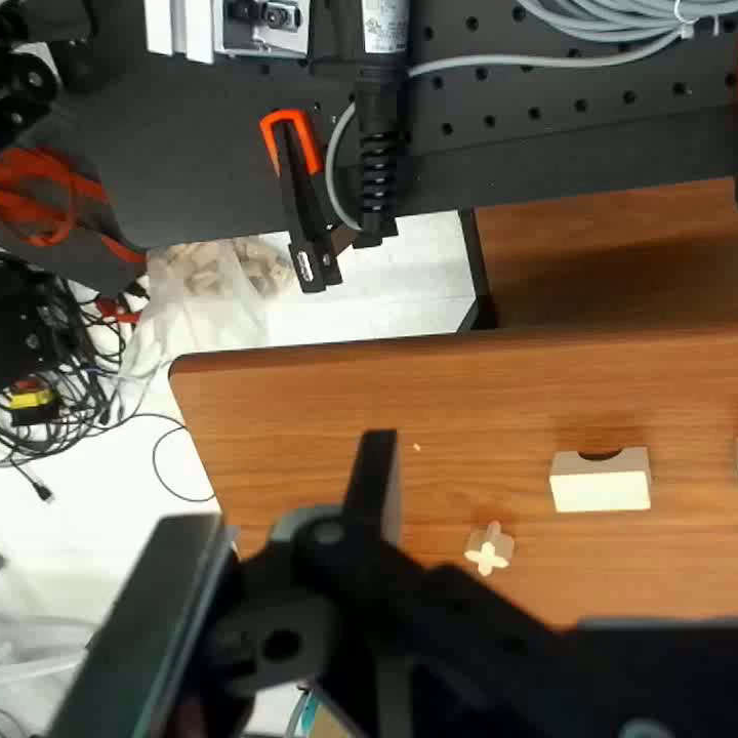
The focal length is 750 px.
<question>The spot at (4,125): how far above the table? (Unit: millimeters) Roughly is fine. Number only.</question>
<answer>42</answer>
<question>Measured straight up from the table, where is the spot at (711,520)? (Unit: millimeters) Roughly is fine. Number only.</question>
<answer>0</answer>
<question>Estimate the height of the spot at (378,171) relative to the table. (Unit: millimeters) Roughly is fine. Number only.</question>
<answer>18</answer>
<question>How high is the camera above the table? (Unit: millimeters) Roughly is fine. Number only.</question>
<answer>431</answer>
